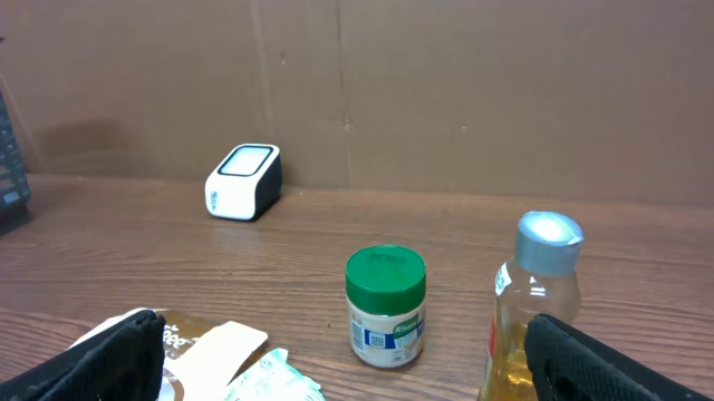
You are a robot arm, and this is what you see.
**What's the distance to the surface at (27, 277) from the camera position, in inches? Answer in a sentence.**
The z-distance from the camera to the surface at (27, 277) is 17.8 inches.

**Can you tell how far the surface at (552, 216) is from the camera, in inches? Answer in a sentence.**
Along the camera's viewing axis, the surface at (552, 216) is 7.7 inches out.

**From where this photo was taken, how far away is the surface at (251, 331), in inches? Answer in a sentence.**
The distance from the camera to the surface at (251, 331) is 13.1 inches.

